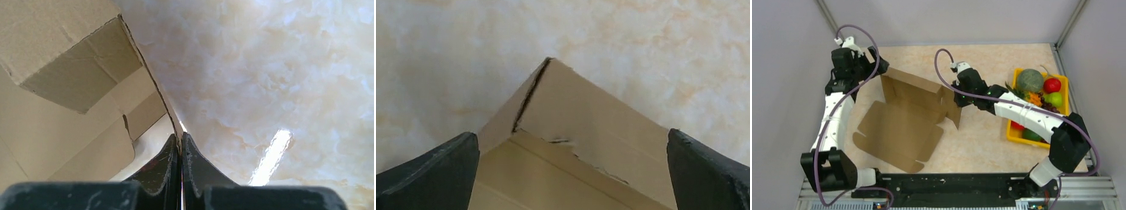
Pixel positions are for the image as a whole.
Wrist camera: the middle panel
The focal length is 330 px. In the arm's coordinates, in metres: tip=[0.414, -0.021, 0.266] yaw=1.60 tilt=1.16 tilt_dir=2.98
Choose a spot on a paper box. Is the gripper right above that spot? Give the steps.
Paper box: at (573, 206)
Going straight down, the gripper lands at: (486, 163)
Offset right in the picture ≈ 0.107 m
Offset up in the picture ≈ -0.048 m
Picture right, in the arm's axes = (cos(yaw), sin(yaw)) = (cos(1.60), sin(1.60)) = (-0.029, 1.000)
Picture up, in the arm's axes = (-sin(yaw), cos(yaw)) = (-1.000, -0.029)
Move = offset right · picture right + offset up · picture up = 0.107 · (-0.029, 1.000) + (-0.048) · (-1.000, -0.029) = (0.045, 0.108) m
New position = tip + move = (0.414, -0.021) + (0.045, 0.108) = (0.459, 0.087) m
Length of the move = √(0.045² + 0.108²) = 0.117 m
Lined up (within 0.02 m)? 0.117 ≥ 0.02, so no
